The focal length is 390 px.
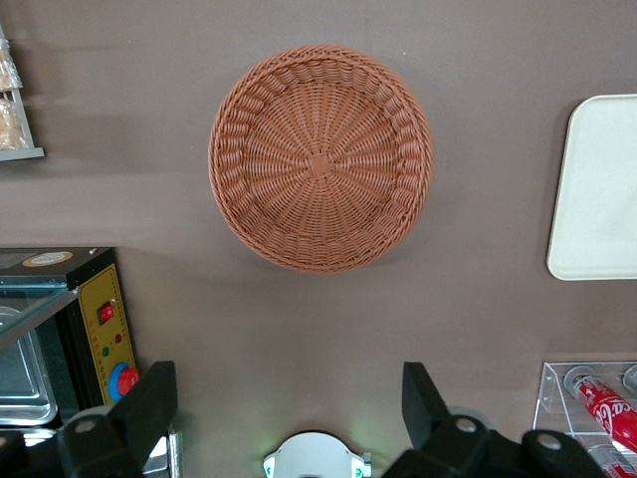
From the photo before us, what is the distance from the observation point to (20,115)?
534mm

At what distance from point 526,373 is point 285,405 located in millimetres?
422

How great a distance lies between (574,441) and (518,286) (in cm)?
56.6

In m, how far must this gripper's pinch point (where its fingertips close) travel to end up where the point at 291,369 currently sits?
0.534

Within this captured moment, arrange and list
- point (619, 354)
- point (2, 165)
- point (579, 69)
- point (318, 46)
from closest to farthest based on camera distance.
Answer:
point (318, 46), point (579, 69), point (2, 165), point (619, 354)

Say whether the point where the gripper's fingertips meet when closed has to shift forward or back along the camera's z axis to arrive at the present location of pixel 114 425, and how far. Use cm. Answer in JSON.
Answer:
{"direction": "back", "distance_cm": 5.1}

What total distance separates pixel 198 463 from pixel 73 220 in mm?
508

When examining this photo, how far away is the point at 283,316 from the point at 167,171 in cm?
28.7

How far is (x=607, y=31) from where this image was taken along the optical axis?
0.491 m

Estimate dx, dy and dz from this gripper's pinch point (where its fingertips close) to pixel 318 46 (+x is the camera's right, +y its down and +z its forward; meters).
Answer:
(0.009, -0.286, 0.291)

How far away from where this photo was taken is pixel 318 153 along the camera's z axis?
0.537 meters

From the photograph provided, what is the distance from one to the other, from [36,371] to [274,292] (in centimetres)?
35.7

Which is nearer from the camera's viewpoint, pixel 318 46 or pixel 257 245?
pixel 318 46

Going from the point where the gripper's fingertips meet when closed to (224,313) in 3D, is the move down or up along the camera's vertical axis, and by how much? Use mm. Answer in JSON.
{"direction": "down", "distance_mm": 62}

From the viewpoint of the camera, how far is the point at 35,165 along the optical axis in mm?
571

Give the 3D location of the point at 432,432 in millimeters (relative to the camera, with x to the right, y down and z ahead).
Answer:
(31, 53, 108)

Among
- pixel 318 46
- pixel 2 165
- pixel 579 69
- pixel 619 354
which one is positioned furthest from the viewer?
pixel 619 354

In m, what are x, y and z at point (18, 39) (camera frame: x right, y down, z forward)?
(-0.406, -0.274, 0.517)

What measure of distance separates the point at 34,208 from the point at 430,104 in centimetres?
61.1

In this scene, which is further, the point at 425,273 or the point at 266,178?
the point at 425,273

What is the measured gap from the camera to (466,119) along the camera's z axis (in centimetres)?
52.9

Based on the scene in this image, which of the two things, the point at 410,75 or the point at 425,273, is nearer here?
the point at 410,75

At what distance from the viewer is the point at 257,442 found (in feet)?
2.375

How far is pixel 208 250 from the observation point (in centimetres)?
60.4

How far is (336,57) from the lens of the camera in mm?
457

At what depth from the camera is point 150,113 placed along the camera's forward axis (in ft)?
1.775

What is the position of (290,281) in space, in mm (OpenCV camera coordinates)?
(-50, 59, 616)
